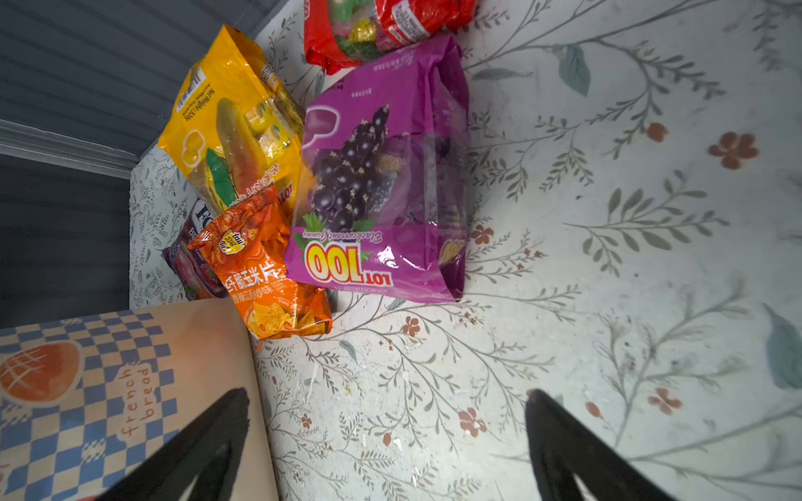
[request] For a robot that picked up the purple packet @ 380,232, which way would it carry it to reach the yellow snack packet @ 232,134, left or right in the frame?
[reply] left
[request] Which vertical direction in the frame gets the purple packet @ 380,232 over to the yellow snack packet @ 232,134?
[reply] up
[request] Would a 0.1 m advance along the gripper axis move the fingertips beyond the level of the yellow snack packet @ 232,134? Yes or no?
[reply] no
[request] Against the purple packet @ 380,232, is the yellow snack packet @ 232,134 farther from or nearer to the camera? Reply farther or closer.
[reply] farther
